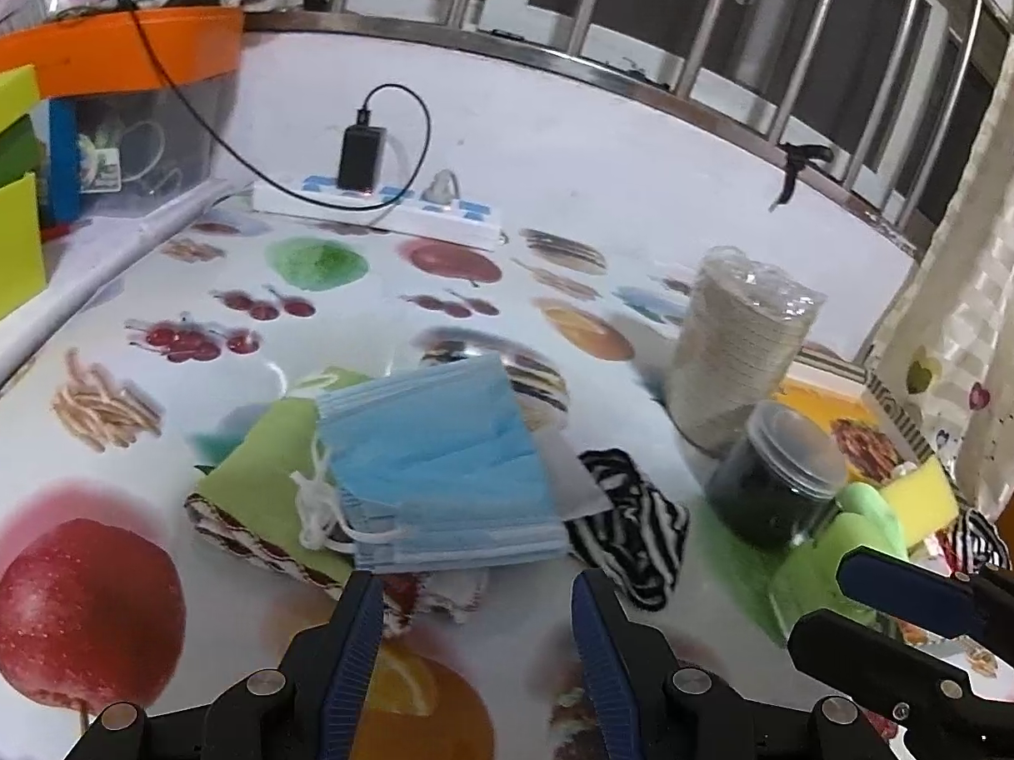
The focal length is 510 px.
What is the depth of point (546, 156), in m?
0.529
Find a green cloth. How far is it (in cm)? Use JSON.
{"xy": [251, 487], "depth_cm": 18.4}
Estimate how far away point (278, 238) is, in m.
0.400
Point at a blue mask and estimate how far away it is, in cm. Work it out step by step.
Pixel: (432, 453)
Edges: (411, 371), (460, 567)
Apparent span = sqrt((460 - 411)^2 + (567 - 371)^2) = 202 px
Actual span: about 7.6 cm
Depth = focal length * actual span / apparent span = 510 * 7.6 / 202 = 19.2 cm
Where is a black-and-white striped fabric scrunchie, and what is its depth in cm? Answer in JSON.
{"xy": [635, 544], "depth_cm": 21.2}
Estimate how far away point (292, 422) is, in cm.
21.5
